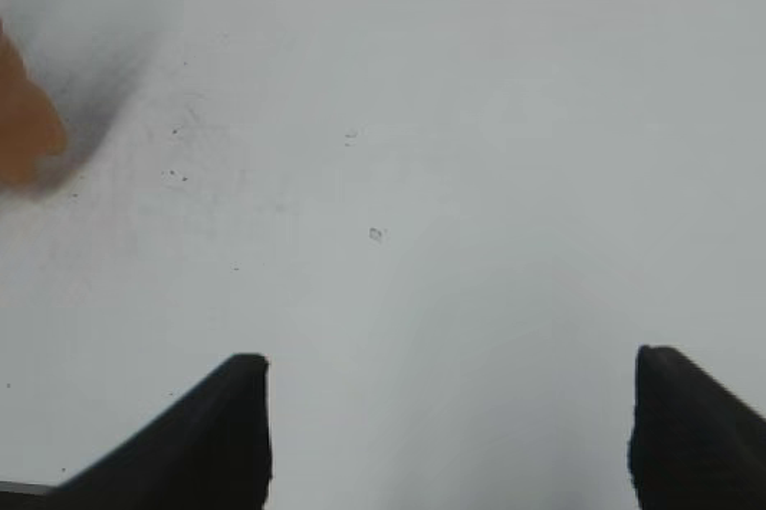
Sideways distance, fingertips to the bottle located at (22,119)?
22.7 cm left.
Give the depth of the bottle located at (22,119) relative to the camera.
38.0 cm.
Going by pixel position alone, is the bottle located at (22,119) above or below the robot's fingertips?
Above.
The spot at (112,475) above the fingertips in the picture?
No.
